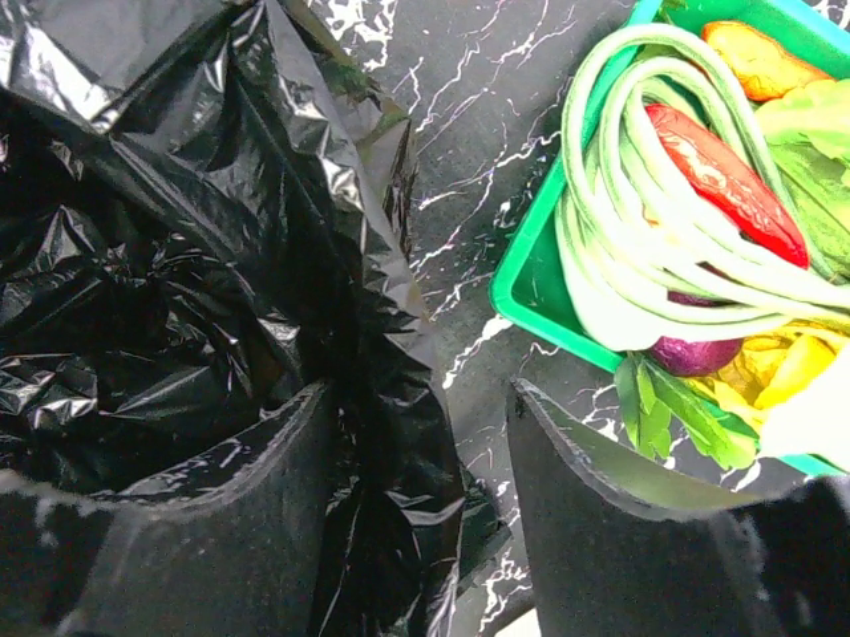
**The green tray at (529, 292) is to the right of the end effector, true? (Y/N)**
Y.

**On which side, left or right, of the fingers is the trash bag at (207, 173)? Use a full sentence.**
In the photo, the trash bag at (207, 173) is found to the left of the gripper.

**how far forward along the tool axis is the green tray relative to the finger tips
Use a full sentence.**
The forward offset of the green tray from the gripper's fingertips along the gripper's pointing direction is 178mm.

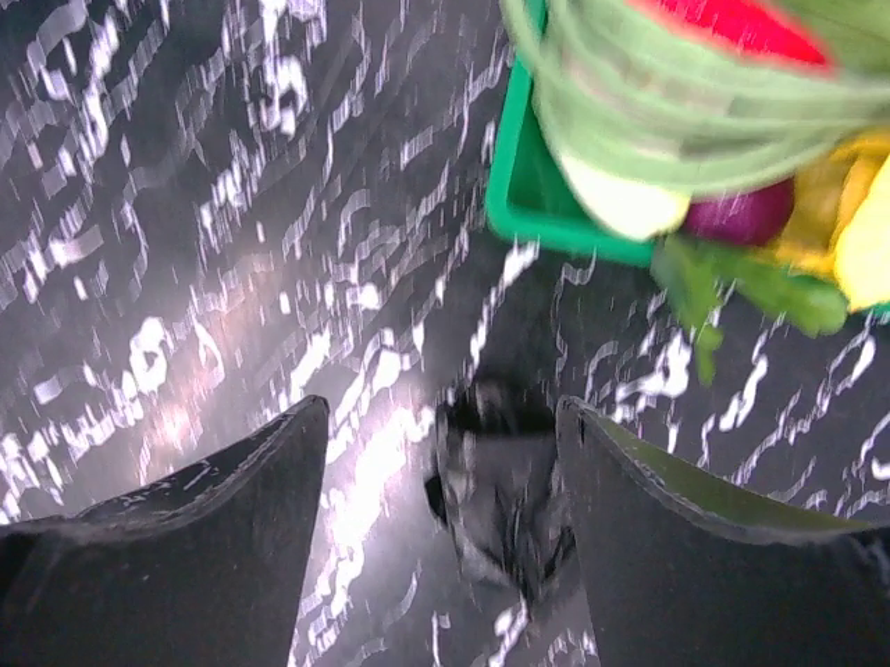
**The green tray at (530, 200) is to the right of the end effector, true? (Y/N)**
Y.

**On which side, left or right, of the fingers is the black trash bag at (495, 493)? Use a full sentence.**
In the photo, the black trash bag at (495, 493) is found to the right of the gripper.

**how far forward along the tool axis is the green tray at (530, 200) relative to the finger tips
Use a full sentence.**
The forward offset of the green tray at (530, 200) from the gripper's fingertips along the gripper's pointing direction is 210mm.

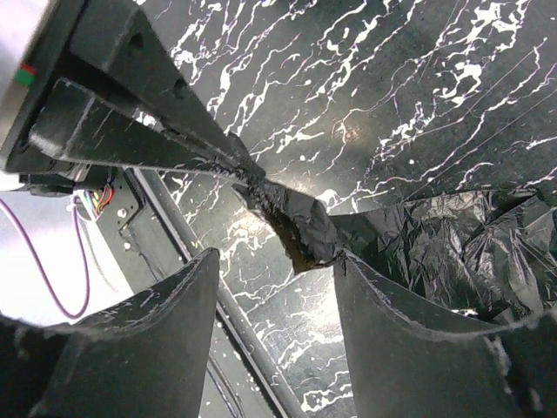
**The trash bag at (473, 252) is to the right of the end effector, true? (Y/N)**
Y.

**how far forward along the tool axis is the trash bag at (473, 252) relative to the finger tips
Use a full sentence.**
The forward offset of the trash bag at (473, 252) from the gripper's fingertips along the gripper's pointing direction is 106mm.

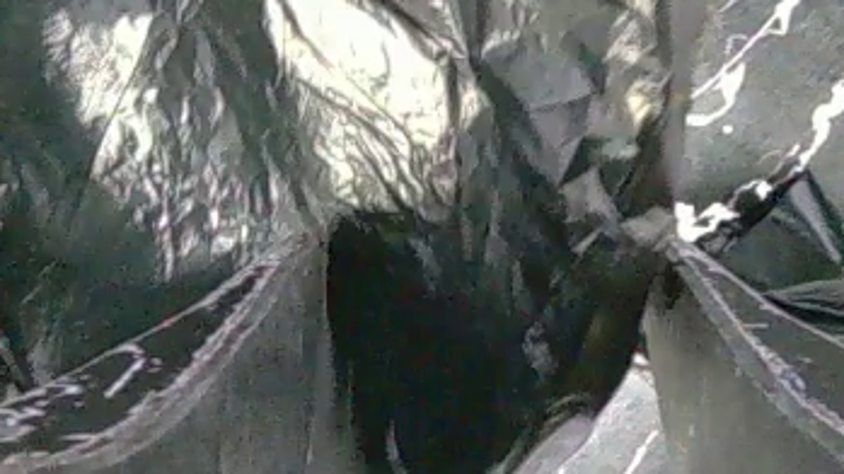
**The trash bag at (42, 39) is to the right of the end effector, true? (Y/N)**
N.

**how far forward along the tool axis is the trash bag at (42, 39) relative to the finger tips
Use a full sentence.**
The forward offset of the trash bag at (42, 39) from the gripper's fingertips along the gripper's pointing direction is 33mm.

